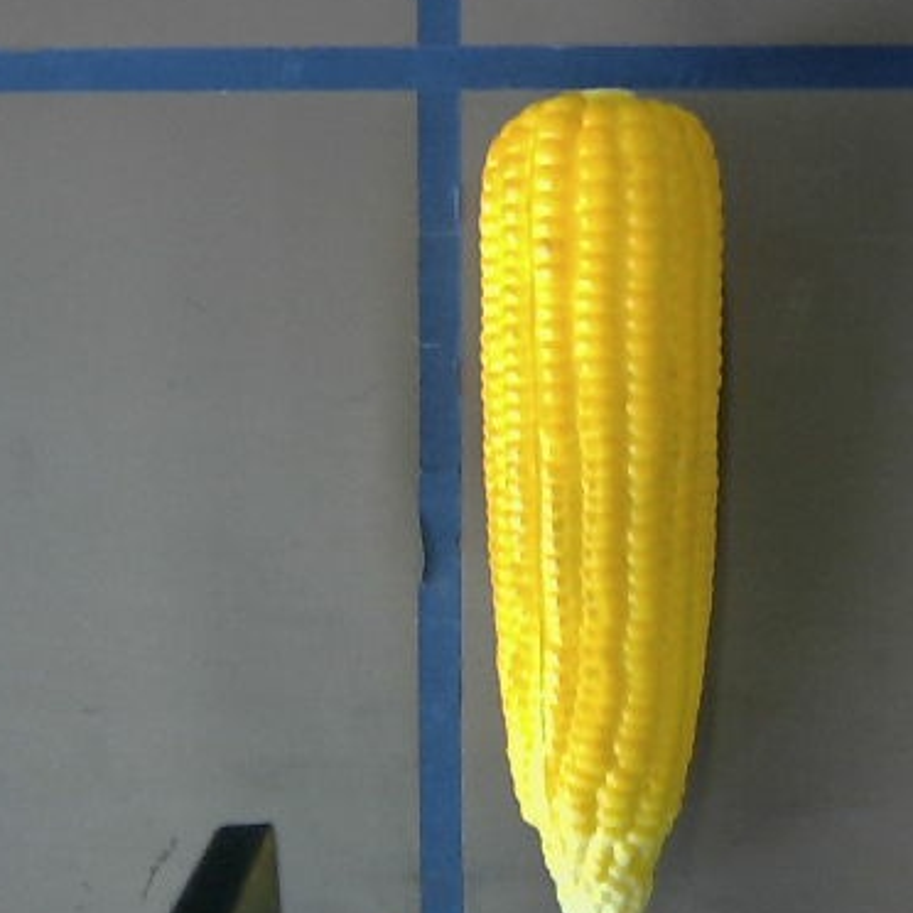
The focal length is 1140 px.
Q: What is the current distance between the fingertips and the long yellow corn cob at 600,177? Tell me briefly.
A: 4.9 inches, roughly.
